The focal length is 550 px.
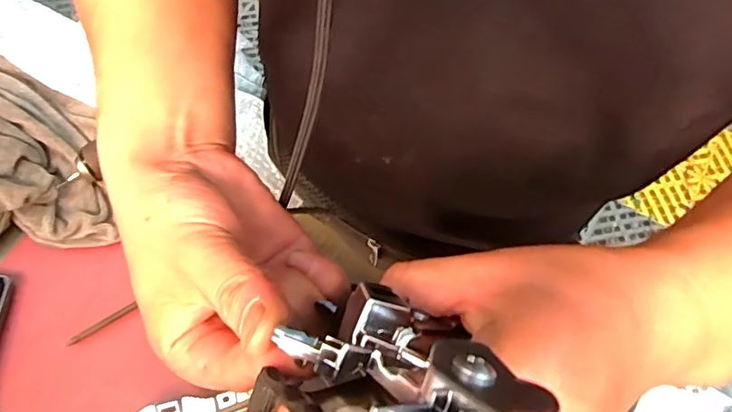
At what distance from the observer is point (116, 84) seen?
274mm

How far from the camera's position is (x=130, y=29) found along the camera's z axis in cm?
27.6

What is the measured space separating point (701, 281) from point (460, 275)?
0.289 ft

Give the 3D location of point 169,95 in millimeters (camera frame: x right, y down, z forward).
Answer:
(-101, -56, 273)

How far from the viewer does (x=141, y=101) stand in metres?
0.268

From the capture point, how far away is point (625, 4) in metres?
0.196

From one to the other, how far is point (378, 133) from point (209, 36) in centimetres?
11.0

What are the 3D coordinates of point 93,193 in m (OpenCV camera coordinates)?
(-0.292, -0.014, 0.569)

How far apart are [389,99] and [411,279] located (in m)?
0.106

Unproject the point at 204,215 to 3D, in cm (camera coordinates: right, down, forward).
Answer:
(-6.8, 0.4, 22.6)

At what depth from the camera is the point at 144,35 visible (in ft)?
0.904

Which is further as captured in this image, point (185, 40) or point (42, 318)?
point (42, 318)

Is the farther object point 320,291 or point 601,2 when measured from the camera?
point 320,291

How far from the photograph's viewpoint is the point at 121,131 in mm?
264

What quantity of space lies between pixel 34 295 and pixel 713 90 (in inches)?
22.89

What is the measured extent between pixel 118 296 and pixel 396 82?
41.0 cm

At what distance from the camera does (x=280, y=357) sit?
0.631ft

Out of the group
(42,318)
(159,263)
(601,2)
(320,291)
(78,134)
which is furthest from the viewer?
(78,134)

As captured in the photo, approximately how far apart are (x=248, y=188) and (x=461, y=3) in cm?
12.9

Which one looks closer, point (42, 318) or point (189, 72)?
point (189, 72)

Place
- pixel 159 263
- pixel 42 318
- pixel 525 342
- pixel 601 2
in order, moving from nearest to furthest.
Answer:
pixel 525 342 → pixel 601 2 → pixel 159 263 → pixel 42 318

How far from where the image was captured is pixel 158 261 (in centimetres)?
22.6

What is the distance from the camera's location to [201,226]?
0.729 ft
